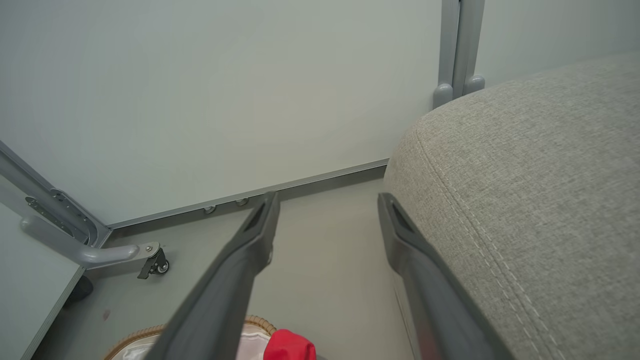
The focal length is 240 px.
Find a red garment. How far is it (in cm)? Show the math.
Position in the image: (290, 346)
Opposite edges: (267, 344), (313, 344)
Span in the image = 313 - 267 = 46 px
Physical span ≈ 5.4 cm
Depth = focal length × physical span / span in the image = 240 × 5.4 / 46 = 28.2 cm
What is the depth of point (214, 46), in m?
0.419
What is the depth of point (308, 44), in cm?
42.9
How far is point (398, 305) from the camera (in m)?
0.423
